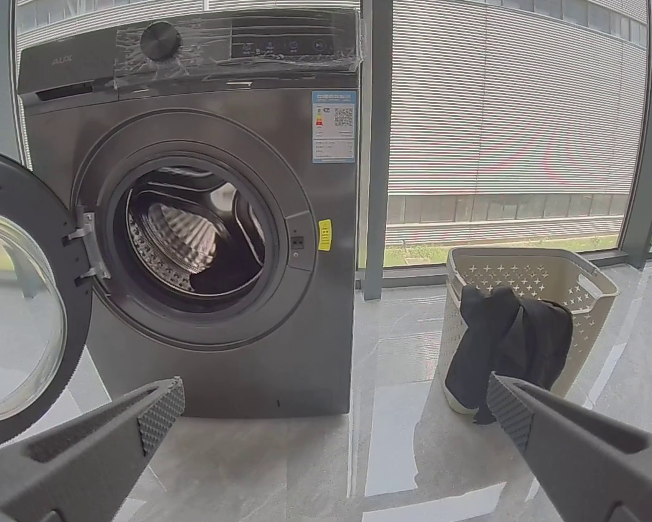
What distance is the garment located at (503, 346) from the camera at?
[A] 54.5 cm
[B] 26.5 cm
A
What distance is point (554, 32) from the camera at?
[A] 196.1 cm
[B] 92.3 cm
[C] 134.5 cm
B
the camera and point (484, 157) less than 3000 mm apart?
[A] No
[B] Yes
B
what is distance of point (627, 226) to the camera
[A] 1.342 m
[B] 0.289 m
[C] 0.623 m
A
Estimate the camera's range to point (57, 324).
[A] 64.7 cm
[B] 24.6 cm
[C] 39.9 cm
C
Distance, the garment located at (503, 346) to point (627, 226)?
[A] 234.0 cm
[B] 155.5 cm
B
